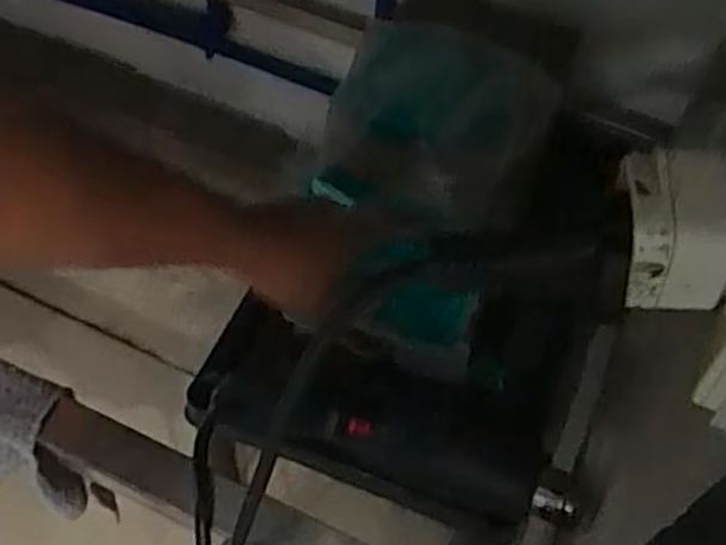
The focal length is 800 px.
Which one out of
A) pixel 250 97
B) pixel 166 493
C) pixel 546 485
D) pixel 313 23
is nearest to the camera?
pixel 166 493

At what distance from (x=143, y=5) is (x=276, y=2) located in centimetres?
22.3

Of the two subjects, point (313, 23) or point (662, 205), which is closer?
point (662, 205)

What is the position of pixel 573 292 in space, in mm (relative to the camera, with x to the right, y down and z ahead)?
(171, 16, 647)

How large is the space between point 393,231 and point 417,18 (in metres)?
0.19

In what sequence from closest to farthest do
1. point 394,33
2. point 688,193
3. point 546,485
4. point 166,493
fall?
1. point 688,193
2. point 166,493
3. point 546,485
4. point 394,33

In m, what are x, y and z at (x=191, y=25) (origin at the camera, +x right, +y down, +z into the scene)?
(-0.216, -0.311, 1.019)

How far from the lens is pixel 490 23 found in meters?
0.67

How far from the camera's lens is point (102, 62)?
3.922ft

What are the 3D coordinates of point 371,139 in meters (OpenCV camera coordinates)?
(0.006, -0.102, 0.614)

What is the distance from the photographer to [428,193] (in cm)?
62.1

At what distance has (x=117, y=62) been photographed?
118.9cm

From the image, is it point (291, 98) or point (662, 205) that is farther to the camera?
point (291, 98)

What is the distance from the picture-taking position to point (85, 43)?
117.2 centimetres

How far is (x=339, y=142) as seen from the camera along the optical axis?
2.010 ft

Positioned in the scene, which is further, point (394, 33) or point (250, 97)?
point (250, 97)

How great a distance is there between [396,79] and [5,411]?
0.37 metres

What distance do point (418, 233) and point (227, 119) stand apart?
0.65 m

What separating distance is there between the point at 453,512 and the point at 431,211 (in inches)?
9.26

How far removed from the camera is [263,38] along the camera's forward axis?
969 millimetres

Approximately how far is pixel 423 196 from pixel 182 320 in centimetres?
47.3

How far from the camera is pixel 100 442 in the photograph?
387mm

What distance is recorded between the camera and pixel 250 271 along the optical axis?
0.49m
